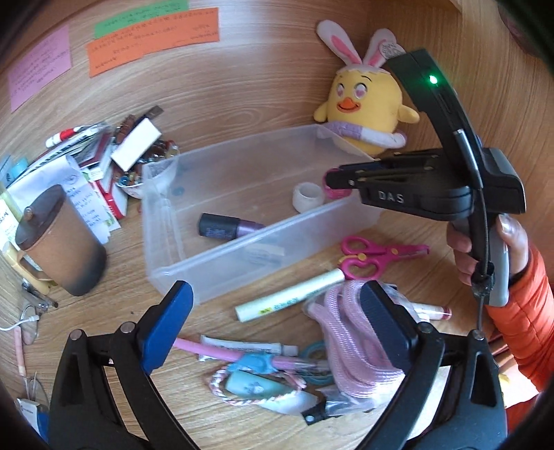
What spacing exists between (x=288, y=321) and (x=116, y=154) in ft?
0.94

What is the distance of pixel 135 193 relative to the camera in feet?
0.80

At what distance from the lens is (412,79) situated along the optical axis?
8.0 centimetres

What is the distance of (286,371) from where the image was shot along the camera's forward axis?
13.2cm

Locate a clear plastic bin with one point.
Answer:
(242, 239)

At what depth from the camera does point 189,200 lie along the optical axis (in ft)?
0.91

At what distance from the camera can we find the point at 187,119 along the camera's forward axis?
299 millimetres

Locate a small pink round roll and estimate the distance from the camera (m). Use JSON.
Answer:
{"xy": [331, 190], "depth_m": 0.222}

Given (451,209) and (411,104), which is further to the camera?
(411,104)

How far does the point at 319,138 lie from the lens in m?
0.30

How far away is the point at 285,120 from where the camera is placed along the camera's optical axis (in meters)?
0.39

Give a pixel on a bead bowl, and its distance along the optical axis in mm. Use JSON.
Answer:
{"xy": [134, 178], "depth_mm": 238}

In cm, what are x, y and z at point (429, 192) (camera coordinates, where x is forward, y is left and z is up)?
(9.3, -8.2, 1.7)

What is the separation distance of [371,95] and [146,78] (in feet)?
1.15

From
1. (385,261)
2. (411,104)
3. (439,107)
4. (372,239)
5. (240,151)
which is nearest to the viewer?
(439,107)

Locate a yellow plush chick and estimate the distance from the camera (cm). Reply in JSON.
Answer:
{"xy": [364, 104], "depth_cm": 28.5}

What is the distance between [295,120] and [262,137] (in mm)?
173

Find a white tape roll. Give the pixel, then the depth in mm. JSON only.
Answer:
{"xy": [308, 197], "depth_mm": 248}

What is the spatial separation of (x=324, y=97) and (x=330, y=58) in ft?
0.29

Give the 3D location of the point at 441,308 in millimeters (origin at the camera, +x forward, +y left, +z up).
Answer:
(159, -170, -88)

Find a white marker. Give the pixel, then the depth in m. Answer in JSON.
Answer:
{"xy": [291, 299], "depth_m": 0.181}

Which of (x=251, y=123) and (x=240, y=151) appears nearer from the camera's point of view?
(x=240, y=151)

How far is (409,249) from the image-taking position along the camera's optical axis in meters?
0.22
